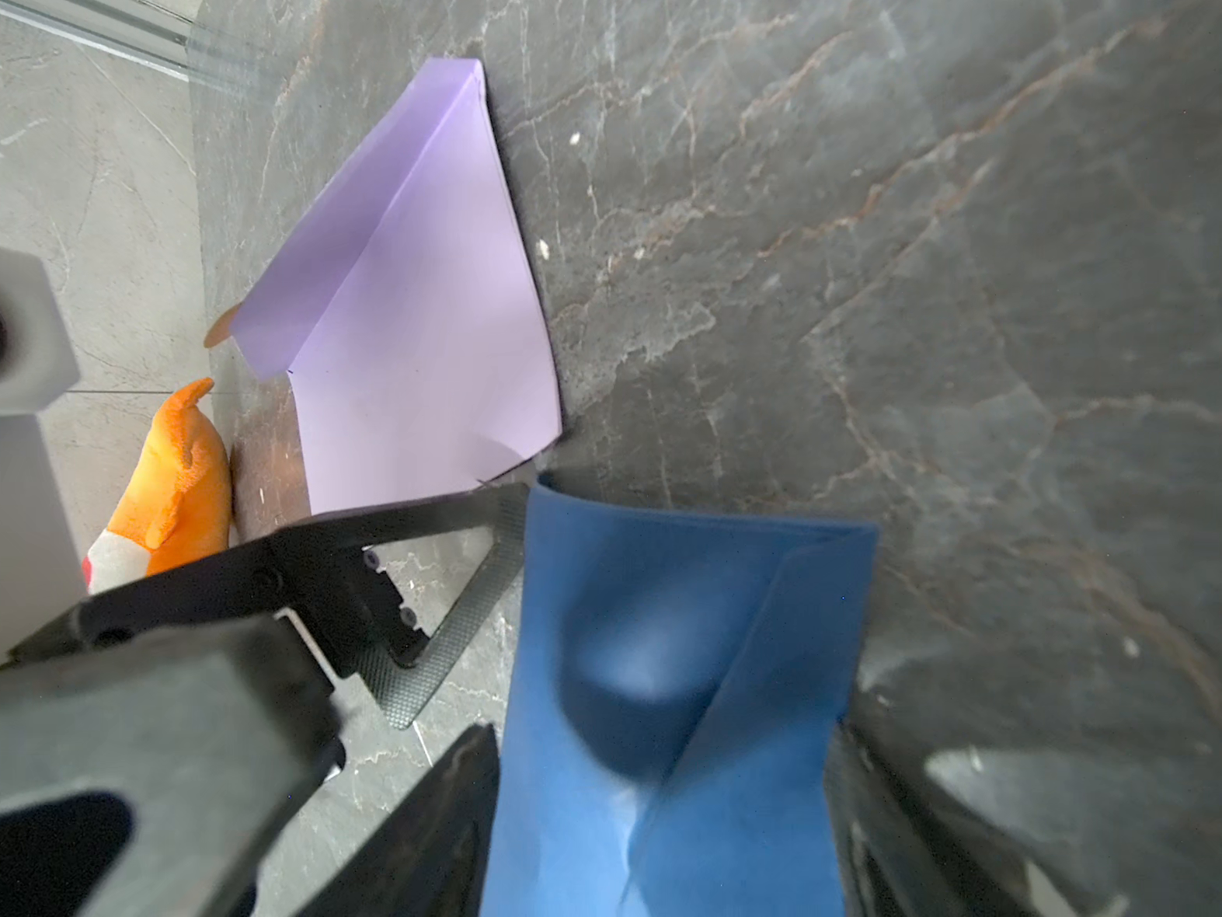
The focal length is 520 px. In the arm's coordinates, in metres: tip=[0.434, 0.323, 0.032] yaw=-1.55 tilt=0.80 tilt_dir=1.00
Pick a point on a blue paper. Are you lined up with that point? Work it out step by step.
Blue paper: at (699, 747)
Going straight down, the gripper lands at: (724, 712)
Error right in the image ≈ -0.006 m
Error up in the image ≈ -0.010 m
Image right, in the arm's axes = (cos(yaw), sin(yaw)) = (cos(-1.55), sin(-1.55)) = (0.021, -1.000)
Image up, in the arm's axes = (-sin(yaw), cos(yaw)) = (1.000, 0.021)
Move = error right × image right + error up × image up = -0.006 × (0.021, -1.000) + (-0.010) × (1.000, 0.021) = (-0.010, 0.006) m
New position = tip + move = (0.434, 0.323) + (-0.010, 0.006) = (0.424, 0.329) m
Length of the move = √((-0.010)² + 0.006²) = 0.012 m
Lined up (within 0.02 m)? 0.012 < 0.02, so yes
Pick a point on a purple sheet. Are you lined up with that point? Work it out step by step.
Purple sheet: at (394, 309)
Going straight down, the gripper lands at: (724, 712)
Error right in the image ≈ -0.153 m
Error up in the image ≈ 0.095 m
Image right, in the arm's axes = (cos(yaw), sin(yaw)) = (cos(-1.55), sin(-1.55)) = (0.021, -1.000)
Image up, in the arm's axes = (-sin(yaw), cos(yaw)) = (1.000, 0.021)
Move = error right × image right + error up × image up = -0.153 × (0.021, -1.000) + 0.095 × (1.000, 0.021) = (0.092, 0.155) m
New position = tip + move = (0.434, 0.323) + (0.092, 0.155) = (0.526, 0.478) m
Length of the move = √(0.092² + 0.155²) = 0.180 m
Lined up (within 0.02 m)? 0.180 ≥ 0.02, so no
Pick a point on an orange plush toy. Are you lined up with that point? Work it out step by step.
Orange plush toy: at (171, 520)
Going straight down, the gripper lands at: (724, 712)
Error right in the image ≈ -0.424 m
Error up in the image ≈ -0.008 m (as if seen from straight overhead; perspective puts the point's pixel above the landing spot)
Image right, in the arm's axes = (cos(yaw), sin(yaw)) = (cos(-1.55), sin(-1.55)) = (0.021, -1.000)
Image up, in the arm's axes = (-sin(yaw), cos(yaw)) = (1.000, 0.021)
Move = error right × image right + error up × image up = -0.424 × (0.021, -1.000) + (-0.008) × (1.000, 0.021) = (-0.017, 0.424) m
New position = tip + move = (0.434, 0.323) + (-0.017, 0.424) = (0.417, 0.747) m
Length of the move = √((-0.017)² + 0.424²) = 0.424 m
Lined up (within 0.02 m)? 0.424 ≥ 0.02, so no
